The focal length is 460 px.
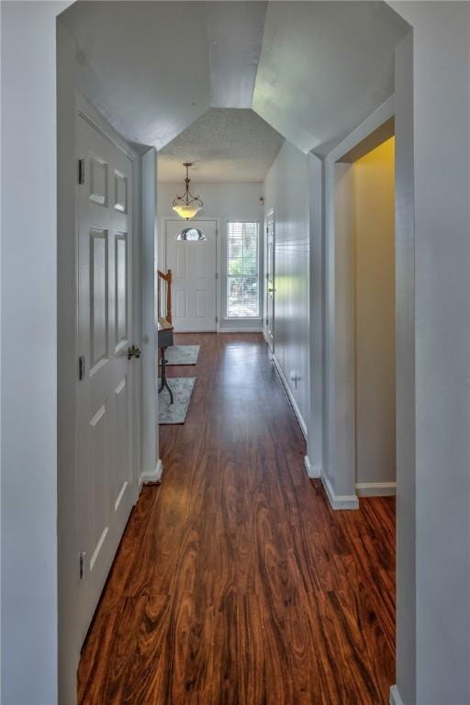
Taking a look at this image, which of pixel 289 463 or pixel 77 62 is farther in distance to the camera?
pixel 289 463

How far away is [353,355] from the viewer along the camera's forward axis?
8.17 feet

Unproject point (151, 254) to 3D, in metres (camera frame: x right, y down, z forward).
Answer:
(-0.47, -0.55, 2.61)

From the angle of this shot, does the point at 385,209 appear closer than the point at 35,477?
No

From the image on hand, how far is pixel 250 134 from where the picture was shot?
513 cm

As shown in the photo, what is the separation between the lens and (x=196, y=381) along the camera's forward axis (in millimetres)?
5246

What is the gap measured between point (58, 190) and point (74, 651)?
1.25 metres

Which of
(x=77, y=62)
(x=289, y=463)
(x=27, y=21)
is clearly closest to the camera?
(x=27, y=21)

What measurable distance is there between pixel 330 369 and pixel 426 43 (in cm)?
161

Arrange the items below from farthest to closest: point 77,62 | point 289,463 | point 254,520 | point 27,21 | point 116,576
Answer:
point 289,463
point 254,520
point 116,576
point 77,62
point 27,21

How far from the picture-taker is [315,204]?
2.69 metres

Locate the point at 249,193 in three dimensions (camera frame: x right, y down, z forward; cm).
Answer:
(26, -289, 841)

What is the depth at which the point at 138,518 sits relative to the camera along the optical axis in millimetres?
2420

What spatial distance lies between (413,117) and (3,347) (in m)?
1.18

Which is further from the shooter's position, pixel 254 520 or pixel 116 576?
pixel 254 520

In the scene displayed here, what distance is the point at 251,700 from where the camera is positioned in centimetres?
136

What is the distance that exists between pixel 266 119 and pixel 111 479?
2.24 metres

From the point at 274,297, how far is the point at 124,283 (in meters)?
4.23

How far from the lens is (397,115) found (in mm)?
1289

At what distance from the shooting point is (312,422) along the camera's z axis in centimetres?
283

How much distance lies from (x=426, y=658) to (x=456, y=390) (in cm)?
71

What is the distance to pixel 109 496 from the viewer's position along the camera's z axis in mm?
1977

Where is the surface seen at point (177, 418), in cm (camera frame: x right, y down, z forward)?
(-50, 57, 400)
